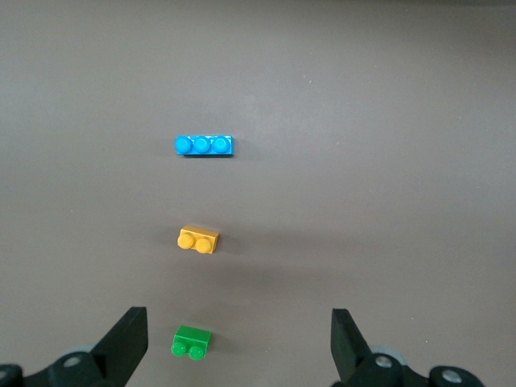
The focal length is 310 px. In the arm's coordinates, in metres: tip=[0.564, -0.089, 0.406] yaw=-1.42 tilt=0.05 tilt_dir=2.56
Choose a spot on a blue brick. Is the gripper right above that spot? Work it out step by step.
Blue brick: at (204, 145)
Going straight down, the gripper lands at: (263, 202)
Offset right in the picture ≈ -0.095 m
Offset up in the picture ≈ 0.102 m
Picture right, in the arm's axes = (cos(yaw), sin(yaw)) = (cos(-1.42), sin(-1.42)) = (0.150, -0.989)
Picture up, in the arm's axes = (-sin(yaw), cos(yaw)) = (0.989, 0.150)
Move = offset right × picture right + offset up × picture up = -0.095 × (0.150, -0.989) + 0.102 × (0.989, 0.150) = (0.087, 0.109) m
Target = tip + move = (0.564, -0.089) + (0.087, 0.109) = (0.651, 0.020) m
Length of the move = √(0.087² + 0.109²) = 0.139 m
Lined up (within 0.02 m)? 0.139 ≥ 0.02, so no
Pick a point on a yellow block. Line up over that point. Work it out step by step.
Yellow block: at (197, 241)
Going straight down, the gripper lands at: (263, 202)
Offset right in the picture ≈ -0.110 m
Offset up in the picture ≈ -0.058 m
Picture right, in the arm's axes = (cos(yaw), sin(yaw)) = (cos(-1.42), sin(-1.42)) = (0.150, -0.989)
Picture up, in the arm's axes = (-sin(yaw), cos(yaw)) = (0.989, 0.150)
Move = offset right × picture right + offset up × picture up = -0.110 × (0.150, -0.989) + (-0.058) × (0.989, 0.150) = (-0.074, 0.100) m
Target = tip + move = (0.564, -0.089) + (-0.074, 0.100) = (0.490, 0.011) m
Length of the move = √((-0.074)² + 0.100²) = 0.124 m
Lined up before the move (within 0.02 m)? 0.124 ≥ 0.02, so no
